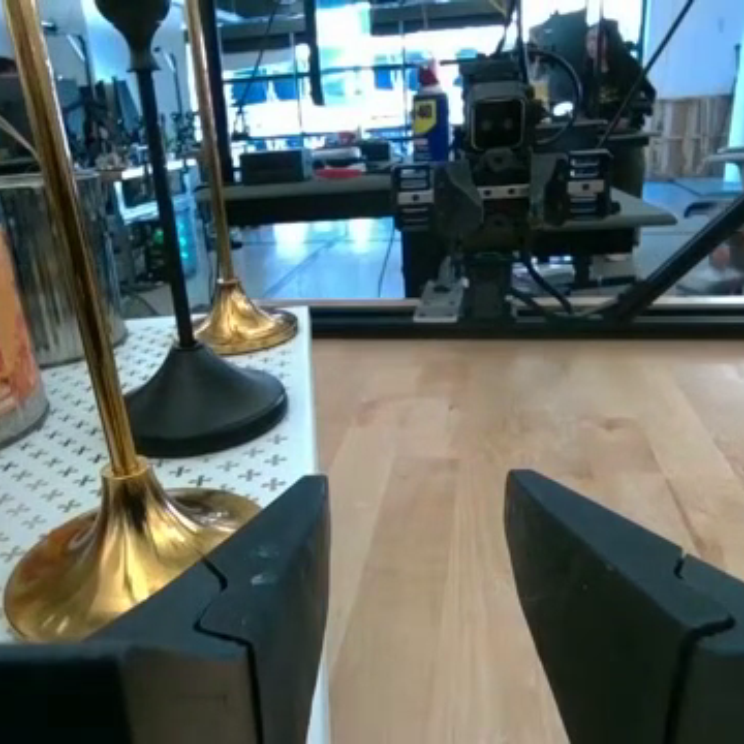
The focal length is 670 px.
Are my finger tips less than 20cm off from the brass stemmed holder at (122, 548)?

yes

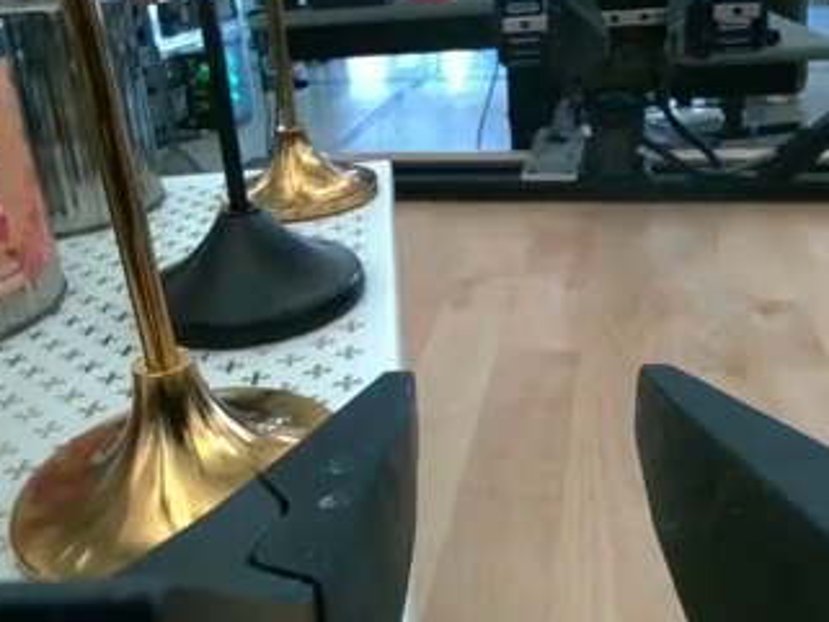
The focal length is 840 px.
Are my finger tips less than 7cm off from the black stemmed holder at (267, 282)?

no

